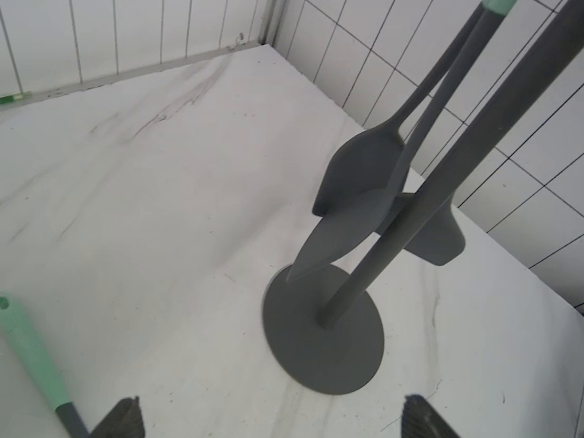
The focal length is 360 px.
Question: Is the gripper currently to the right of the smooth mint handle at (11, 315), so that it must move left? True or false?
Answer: True

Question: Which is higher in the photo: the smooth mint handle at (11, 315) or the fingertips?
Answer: The smooth mint handle at (11, 315)

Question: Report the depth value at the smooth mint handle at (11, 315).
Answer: About 29.5 cm

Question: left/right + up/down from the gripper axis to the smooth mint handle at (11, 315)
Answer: Left: 21.2 cm and down: 11.8 cm

